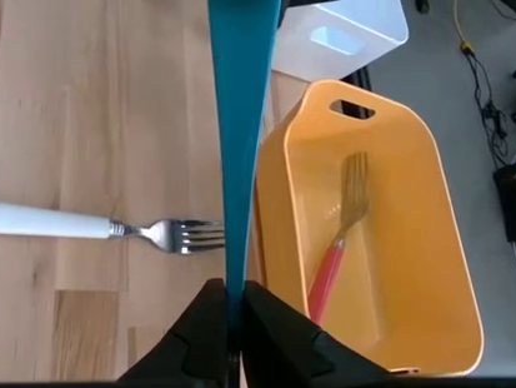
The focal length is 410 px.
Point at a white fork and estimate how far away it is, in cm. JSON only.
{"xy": [41, 224], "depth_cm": 23.0}
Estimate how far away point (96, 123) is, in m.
0.274
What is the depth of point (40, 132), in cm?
25.3
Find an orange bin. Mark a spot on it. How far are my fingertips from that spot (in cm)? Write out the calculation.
Where the fingertips would meet: pixel (238, 294), depth ≈ 10.9 cm
Orange bin: pixel (441, 225), depth ≈ 31.6 cm
Forward = object depth - fingertip depth = 31.6 - 10.9 = 20.7 cm
Right of the fingertips ≈ 18.0 cm
Down from the fingertips ≈ -1.8 cm
Distance = √(forward² + right² + down²) = √(20.7² + 18.0² + (-1.8)²) = 27.5 cm
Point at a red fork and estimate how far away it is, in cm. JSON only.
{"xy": [331, 277], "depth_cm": 31.7}
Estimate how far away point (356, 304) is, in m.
0.338
